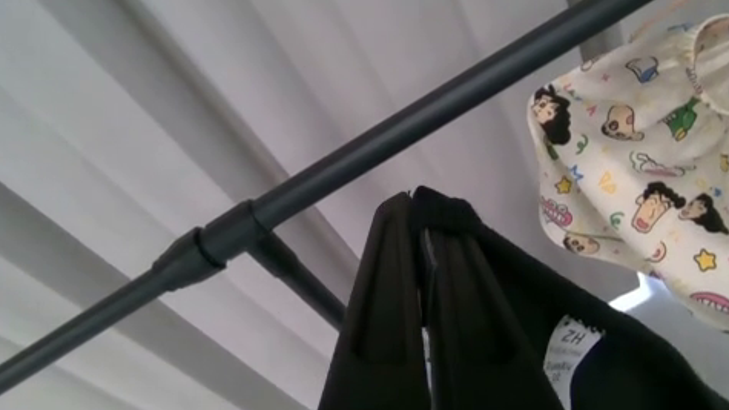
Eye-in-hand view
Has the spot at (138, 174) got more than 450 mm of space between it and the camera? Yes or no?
yes

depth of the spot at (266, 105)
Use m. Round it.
The spot at (266, 105) sits 0.78 m from the camera.

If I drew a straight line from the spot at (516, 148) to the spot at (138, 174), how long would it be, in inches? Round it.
The direct distance between the spot at (516, 148) and the spot at (138, 174) works out to 25 in.

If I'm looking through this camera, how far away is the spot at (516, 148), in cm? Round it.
From the viewpoint of this photo, the spot at (516, 148) is 92 cm away.

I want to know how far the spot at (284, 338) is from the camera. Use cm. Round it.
The camera sees the spot at (284, 338) at a depth of 107 cm.

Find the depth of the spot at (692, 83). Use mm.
The depth of the spot at (692, 83) is 409 mm.

